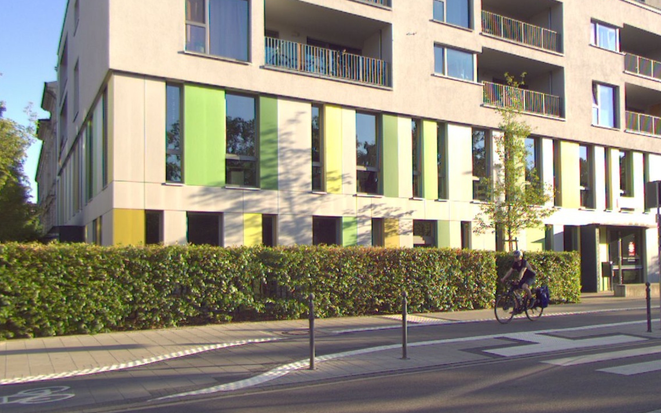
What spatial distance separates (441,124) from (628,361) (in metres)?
15.6

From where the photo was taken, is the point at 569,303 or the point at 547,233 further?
the point at 547,233

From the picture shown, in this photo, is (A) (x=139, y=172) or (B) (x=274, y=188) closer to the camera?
(A) (x=139, y=172)

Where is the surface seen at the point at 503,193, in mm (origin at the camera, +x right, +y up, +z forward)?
(6319, 476, 20660)

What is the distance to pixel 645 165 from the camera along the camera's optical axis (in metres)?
28.8

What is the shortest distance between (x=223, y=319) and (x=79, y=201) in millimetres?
13578

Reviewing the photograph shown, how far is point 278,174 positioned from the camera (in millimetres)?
18847

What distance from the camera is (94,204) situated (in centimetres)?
1931

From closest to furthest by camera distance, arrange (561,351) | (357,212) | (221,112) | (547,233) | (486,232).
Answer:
(561,351) → (221,112) → (357,212) → (486,232) → (547,233)

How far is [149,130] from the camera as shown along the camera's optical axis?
17.0 m

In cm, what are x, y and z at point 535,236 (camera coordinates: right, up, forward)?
(896, -126, 2448)

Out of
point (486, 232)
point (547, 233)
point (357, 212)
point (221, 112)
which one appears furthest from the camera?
point (547, 233)

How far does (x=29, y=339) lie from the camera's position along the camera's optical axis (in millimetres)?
10838

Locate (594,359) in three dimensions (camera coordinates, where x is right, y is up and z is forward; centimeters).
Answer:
(392, -219, 818)

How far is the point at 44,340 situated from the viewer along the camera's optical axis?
35.6ft

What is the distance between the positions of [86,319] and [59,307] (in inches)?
22.2

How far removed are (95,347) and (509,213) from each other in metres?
14.9

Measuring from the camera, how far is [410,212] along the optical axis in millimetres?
21290

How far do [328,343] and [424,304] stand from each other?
7.42m

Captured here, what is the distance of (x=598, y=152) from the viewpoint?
1061 inches

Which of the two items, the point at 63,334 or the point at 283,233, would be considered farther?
the point at 283,233

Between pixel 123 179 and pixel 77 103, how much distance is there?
8275 millimetres

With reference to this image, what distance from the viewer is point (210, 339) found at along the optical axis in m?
10.6
